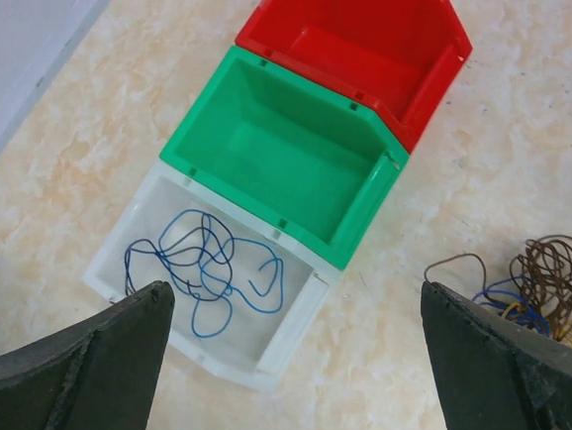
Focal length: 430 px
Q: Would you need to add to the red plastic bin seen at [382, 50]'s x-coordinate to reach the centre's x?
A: no
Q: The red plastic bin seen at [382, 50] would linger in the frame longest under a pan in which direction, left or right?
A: right
